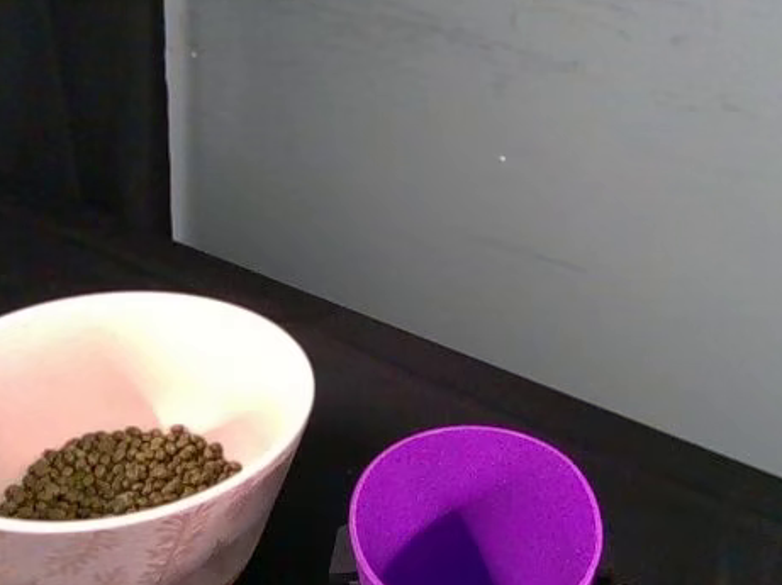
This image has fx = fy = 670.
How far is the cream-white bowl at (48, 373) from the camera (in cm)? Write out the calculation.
Physical size ≈ 13.2 cm
Edge pixels: (0, 318), (241, 568)
Apparent size = sqrt((241 - 0)^2 + (568 - 318)^2) = 347 px
Distance from the camera = focal length * physical size / apparent size = 670 * 13.2 / 347 = 25.5 cm
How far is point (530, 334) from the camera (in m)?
0.742
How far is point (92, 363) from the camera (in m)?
0.279
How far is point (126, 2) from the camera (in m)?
0.733
